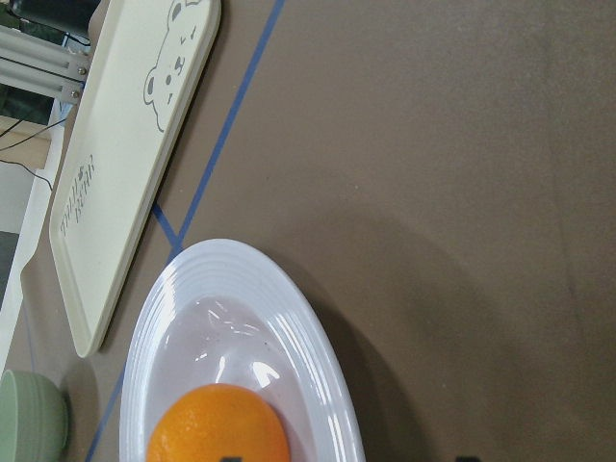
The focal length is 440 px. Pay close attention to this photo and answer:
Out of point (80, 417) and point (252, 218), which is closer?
point (252, 218)

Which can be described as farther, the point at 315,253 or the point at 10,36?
the point at 10,36

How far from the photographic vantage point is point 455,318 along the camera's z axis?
170mm

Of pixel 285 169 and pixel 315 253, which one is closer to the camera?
pixel 315 253

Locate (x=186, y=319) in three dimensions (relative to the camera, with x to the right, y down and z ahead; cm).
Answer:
(-7.3, 5.4, 26.8)

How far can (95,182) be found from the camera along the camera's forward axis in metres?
0.512

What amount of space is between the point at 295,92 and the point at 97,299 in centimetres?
33.0

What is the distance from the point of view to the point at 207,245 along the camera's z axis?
245 mm

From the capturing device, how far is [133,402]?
0.973 feet

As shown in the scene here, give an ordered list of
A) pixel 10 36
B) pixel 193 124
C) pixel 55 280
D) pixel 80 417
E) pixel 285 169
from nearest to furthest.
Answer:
1. pixel 285 169
2. pixel 193 124
3. pixel 80 417
4. pixel 10 36
5. pixel 55 280

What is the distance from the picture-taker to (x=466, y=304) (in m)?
0.168

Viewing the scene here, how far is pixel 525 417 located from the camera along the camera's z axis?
148mm

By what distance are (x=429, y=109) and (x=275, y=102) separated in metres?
0.113

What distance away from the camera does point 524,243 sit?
0.155 meters

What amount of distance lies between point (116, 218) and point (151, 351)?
20.4 cm

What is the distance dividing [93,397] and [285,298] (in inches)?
14.04

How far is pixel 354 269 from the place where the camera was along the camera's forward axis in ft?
0.691

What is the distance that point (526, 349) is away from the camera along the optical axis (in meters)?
0.150

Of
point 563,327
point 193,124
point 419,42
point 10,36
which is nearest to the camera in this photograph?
point 563,327

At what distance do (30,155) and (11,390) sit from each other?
0.888 metres

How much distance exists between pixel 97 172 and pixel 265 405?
39.8cm

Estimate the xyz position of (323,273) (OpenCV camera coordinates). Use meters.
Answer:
(0.008, 0.023, 0.226)

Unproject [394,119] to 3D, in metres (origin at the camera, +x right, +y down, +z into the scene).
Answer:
(0.039, -0.050, 0.204)
